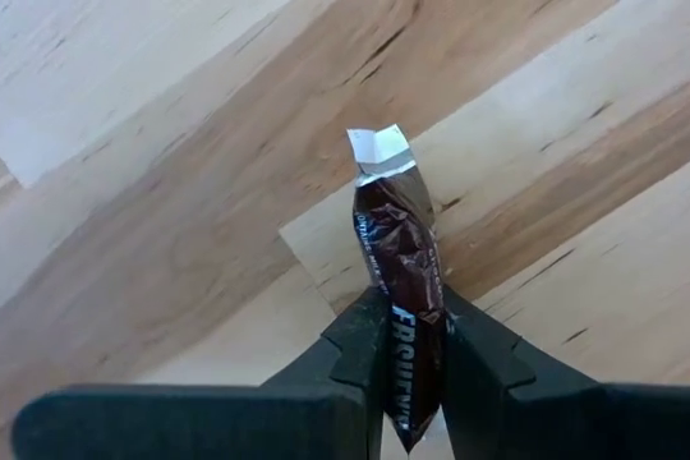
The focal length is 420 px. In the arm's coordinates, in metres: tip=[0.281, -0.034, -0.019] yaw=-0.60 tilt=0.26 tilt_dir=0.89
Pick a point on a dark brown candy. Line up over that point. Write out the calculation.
Dark brown candy: pixel (392, 202)
Where the gripper would land: (415, 305)
Error right in the image ≈ -0.007 m
Error up in the image ≈ 0.028 m
Image right, in the arm's axes = (cos(yaw), sin(yaw)) = (cos(-0.60), sin(-0.60)) = (0.825, -0.565)
Image up, in the arm's axes = (-sin(yaw), cos(yaw)) = (0.565, 0.825)
Move = error right * image right + error up * image up = -0.007 * (0.825, -0.565) + 0.028 * (0.565, 0.825) = (0.010, 0.027) m
New position = tip + move = (0.281, -0.034) + (0.010, 0.027) = (0.291, -0.007) m
Length of the move = sqrt(0.010^2 + 0.027^2) = 0.029 m
Lined up to begin with (within 0.02 m)? 0.029 >= 0.02, so no
